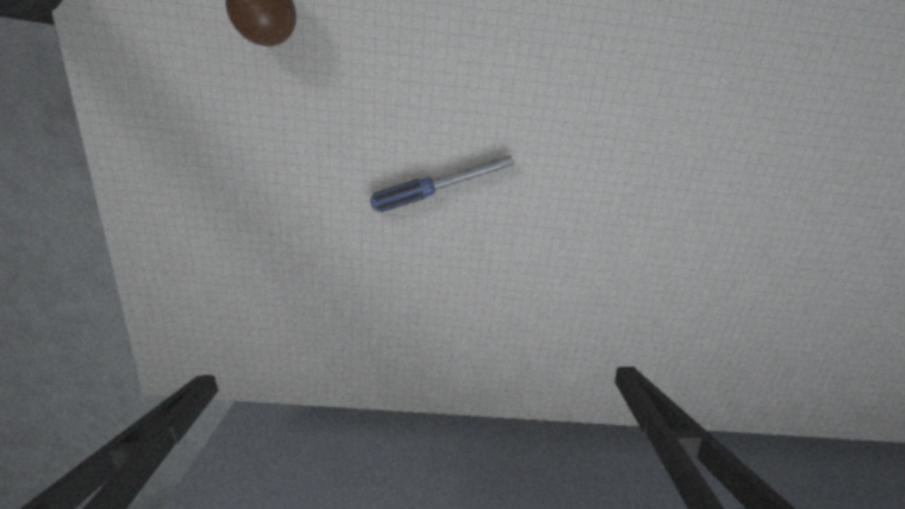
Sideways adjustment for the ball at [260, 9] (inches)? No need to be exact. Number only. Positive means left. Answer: +4
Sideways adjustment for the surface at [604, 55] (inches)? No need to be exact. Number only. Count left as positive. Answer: -5
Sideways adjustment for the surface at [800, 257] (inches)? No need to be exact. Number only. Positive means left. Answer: -13
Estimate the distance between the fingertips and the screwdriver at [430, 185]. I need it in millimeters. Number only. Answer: 244
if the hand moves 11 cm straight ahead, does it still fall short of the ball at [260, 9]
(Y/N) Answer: Y
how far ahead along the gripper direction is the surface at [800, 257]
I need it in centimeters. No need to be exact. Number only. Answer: 26
